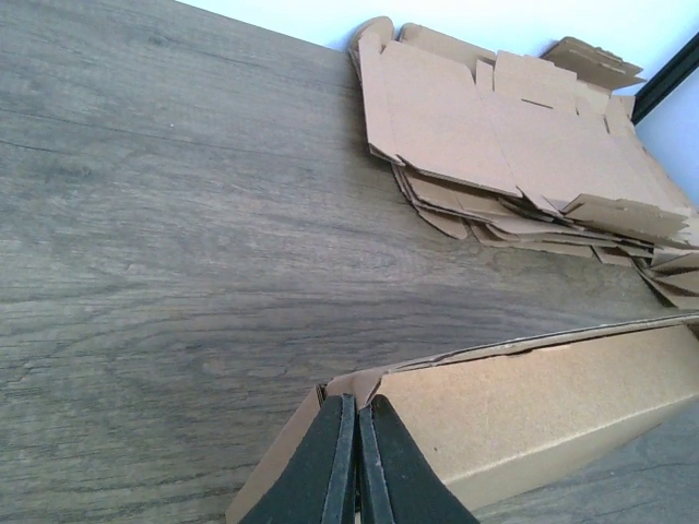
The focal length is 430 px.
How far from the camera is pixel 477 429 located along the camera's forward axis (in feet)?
0.372

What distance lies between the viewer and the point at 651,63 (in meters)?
0.703

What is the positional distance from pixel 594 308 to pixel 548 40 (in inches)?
17.13

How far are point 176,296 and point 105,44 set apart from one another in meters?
0.258

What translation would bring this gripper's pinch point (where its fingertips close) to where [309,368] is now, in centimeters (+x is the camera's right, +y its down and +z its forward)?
(-2.7, 2.7, 16.1)

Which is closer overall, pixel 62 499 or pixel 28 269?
pixel 62 499

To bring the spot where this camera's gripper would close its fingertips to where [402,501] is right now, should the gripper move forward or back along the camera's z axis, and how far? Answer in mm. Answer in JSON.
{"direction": "back", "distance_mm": 41}

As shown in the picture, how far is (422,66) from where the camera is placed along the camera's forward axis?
1.690 ft

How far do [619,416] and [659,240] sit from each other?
1.228 feet

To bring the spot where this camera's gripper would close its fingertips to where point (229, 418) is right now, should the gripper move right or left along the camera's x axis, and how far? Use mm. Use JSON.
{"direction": "left", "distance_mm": 65}

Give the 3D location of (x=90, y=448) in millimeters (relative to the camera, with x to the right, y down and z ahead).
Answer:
(-118, 82, 189)

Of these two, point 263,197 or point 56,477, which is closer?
point 56,477

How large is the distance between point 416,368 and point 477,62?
55.3 cm

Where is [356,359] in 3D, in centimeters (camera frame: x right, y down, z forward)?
(0.2, 6.0, 27.3)

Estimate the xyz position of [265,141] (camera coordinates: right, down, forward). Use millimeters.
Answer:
(-76, -107, 367)

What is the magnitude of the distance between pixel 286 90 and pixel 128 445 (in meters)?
0.352

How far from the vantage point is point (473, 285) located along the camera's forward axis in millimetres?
362

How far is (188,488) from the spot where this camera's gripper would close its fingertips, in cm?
14.3

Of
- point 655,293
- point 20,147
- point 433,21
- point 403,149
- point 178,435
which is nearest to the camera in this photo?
point 178,435

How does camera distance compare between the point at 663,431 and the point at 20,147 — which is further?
the point at 663,431

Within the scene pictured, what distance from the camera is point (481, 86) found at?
54.7 cm

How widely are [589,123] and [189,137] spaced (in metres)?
0.526

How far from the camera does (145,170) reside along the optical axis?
0.970ft

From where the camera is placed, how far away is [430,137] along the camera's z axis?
0.429 meters

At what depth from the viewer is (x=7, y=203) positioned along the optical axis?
0.241 meters

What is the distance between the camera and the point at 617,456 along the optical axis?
1.023 feet

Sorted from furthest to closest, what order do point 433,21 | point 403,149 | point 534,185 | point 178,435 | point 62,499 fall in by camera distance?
point 433,21 > point 534,185 > point 403,149 > point 178,435 > point 62,499
